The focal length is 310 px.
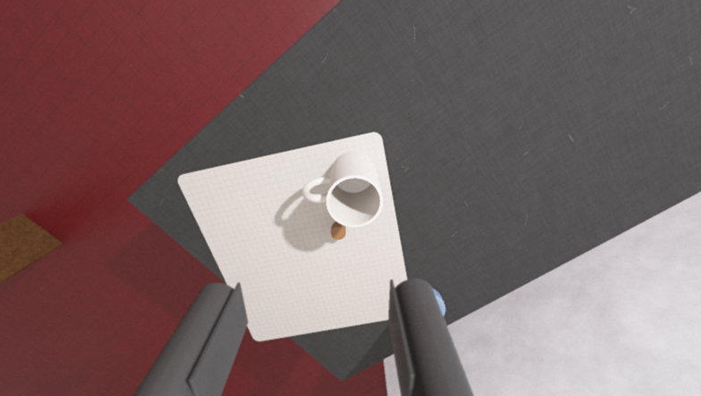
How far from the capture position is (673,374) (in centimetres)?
49.9

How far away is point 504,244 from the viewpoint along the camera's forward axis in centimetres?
52.3

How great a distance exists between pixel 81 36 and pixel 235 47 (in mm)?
549

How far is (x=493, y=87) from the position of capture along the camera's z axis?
42.4 centimetres

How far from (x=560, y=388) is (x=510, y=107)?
0.544 m

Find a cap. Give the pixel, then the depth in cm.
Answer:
(338,231), 48.8 cm

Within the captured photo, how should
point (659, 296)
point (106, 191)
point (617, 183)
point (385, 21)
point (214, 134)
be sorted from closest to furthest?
point (385, 21), point (214, 134), point (617, 183), point (659, 296), point (106, 191)

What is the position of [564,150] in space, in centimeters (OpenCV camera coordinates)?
(31.8, -7.0, 45.9)

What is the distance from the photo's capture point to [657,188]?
48.4cm

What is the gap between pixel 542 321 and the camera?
69.8 centimetres

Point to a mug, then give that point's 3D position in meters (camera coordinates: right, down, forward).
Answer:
[350,194], at (-0.001, -0.005, 0.471)

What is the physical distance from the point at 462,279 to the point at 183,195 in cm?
49.3

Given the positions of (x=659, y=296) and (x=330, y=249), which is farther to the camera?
(x=659, y=296)

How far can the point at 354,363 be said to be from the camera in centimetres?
63.5

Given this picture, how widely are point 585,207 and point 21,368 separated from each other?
283.6 cm

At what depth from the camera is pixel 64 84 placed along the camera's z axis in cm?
117.7

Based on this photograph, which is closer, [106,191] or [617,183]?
[617,183]

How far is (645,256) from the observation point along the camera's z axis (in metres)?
0.665

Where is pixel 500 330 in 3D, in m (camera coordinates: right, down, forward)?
(0.365, 0.325, 0.745)
